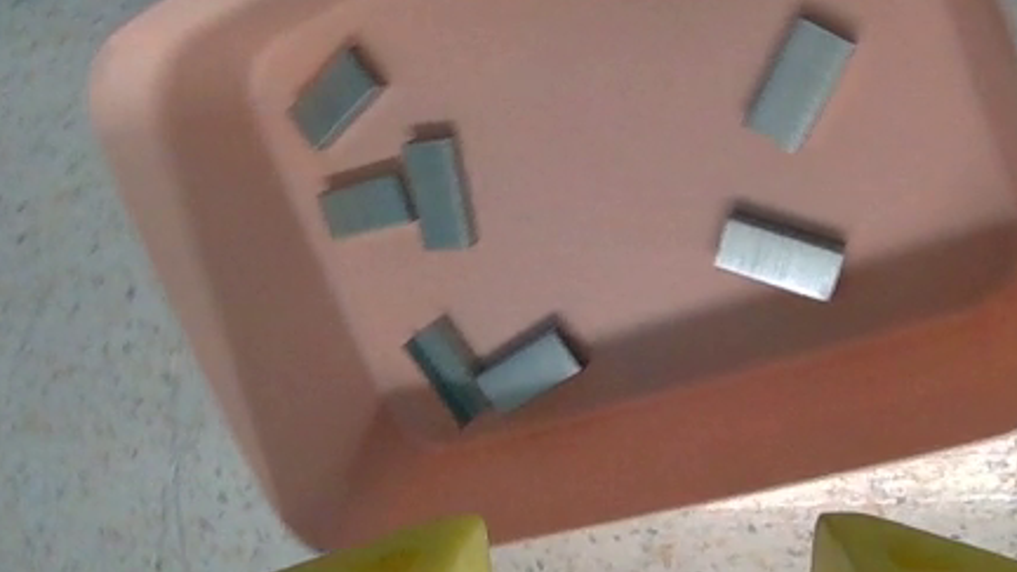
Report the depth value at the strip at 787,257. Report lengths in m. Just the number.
0.199
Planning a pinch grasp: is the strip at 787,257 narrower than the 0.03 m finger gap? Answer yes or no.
yes
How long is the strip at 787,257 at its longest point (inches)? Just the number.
1.0
